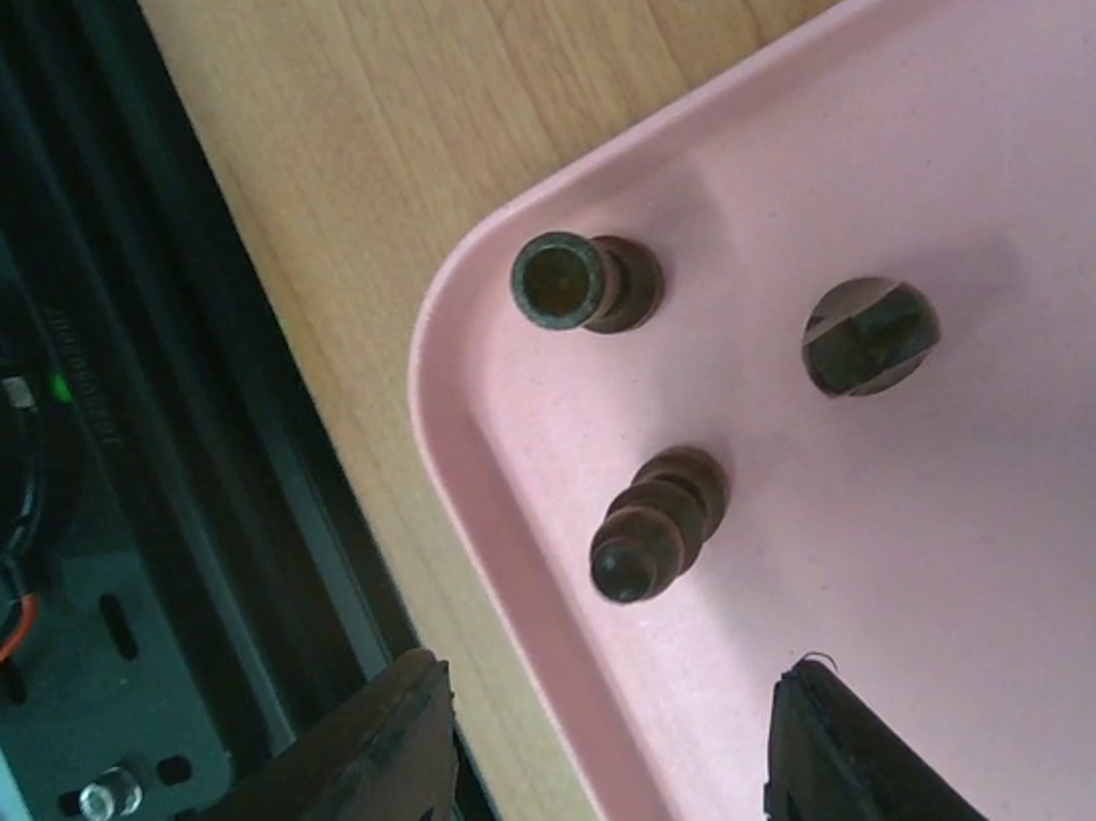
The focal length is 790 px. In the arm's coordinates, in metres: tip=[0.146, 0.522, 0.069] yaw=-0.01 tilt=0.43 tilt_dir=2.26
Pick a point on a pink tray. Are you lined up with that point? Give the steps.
Pink tray: at (1006, 537)
Going straight down, the gripper lands at: (695, 581)
Error right in the picture ~ 0.050 m
Error up in the picture ~ 0.012 m
Picture right, in the arm's axes = (cos(yaw), sin(yaw)) = (cos(-0.01), sin(-0.01)) = (1.000, -0.010)
Picture up, in the arm's axes = (-sin(yaw), cos(yaw)) = (0.010, 1.000)
Move = error right * picture right + error up * picture up = 0.050 * (1.000, -0.010) + 0.012 * (0.010, 1.000) = (0.050, 0.011) m
Goal = tip + move = (0.146, 0.522) + (0.050, 0.011) = (0.196, 0.533) m
Distance to move = sqrt(0.050**2 + 0.011**2) = 0.051 m
Lined up (within 0.02 m)? 0.051 >= 0.02, so no
